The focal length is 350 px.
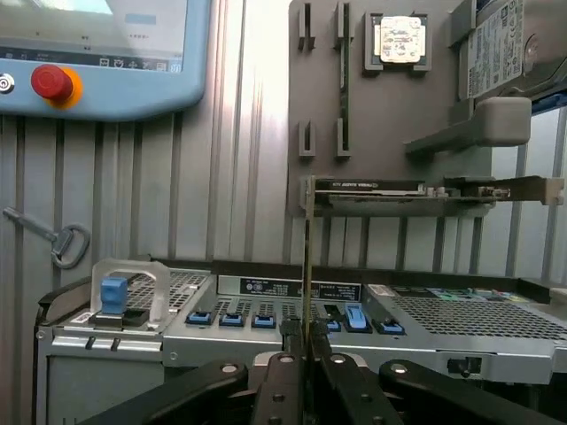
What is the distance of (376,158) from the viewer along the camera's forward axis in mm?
352

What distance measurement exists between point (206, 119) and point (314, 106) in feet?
0.36

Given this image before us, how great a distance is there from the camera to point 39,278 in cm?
35.8

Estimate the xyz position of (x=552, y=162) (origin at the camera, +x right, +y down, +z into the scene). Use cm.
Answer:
(28.5, -5.7, 36.4)

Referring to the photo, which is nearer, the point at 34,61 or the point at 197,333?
the point at 197,333

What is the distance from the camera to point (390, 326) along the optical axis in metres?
0.22

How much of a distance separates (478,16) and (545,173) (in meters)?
0.18

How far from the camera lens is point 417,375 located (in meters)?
0.09

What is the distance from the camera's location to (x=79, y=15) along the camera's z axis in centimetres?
31.4

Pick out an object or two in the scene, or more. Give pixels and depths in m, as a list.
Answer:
- square silver processor (400,40): 0.333 m
- dark card (381,189): 0.282 m

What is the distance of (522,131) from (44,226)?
1.388ft

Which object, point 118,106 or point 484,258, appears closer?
point 118,106

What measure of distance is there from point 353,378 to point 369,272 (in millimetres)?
269

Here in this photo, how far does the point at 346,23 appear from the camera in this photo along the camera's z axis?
323mm

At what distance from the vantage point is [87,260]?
358 mm

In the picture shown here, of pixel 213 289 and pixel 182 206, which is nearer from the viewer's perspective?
pixel 213 289

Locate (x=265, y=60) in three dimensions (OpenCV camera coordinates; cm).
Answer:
(-1.7, -15.8, 35.1)

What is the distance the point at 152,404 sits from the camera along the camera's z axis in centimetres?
7.9
